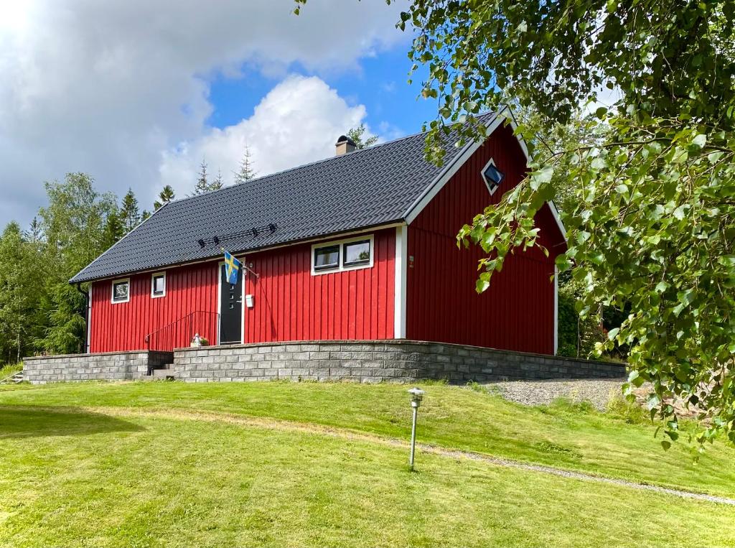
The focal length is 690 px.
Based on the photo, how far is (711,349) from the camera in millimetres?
3715

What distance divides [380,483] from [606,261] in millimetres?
4505

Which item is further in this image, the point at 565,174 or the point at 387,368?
the point at 387,368

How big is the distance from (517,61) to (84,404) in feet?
33.6

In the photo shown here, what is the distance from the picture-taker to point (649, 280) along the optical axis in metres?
3.77

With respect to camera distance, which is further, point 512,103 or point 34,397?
point 34,397

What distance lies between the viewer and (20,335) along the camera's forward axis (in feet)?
128

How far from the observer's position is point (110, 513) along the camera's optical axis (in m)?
5.87

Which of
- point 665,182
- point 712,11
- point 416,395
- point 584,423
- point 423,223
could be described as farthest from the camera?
point 423,223

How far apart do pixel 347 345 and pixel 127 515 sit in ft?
29.2

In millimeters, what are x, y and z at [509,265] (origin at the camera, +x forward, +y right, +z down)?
(19047, 3915, -237)

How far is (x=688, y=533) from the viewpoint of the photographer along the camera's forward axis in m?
6.76

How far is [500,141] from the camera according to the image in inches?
744

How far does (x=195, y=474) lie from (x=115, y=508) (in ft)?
3.71

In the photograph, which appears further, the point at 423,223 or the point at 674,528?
the point at 423,223

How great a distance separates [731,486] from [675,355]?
7.23 metres

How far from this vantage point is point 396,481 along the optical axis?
7.39 meters

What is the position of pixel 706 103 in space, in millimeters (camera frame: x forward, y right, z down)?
(5355, 2620, -1314)

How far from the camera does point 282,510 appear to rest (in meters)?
6.18

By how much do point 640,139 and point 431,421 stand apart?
8.34 meters

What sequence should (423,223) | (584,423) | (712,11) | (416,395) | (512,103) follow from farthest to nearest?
(423,223), (584,423), (416,395), (512,103), (712,11)

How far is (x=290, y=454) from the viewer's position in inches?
323

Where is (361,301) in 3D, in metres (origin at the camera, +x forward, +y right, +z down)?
(15.93, -0.14, 0.63)
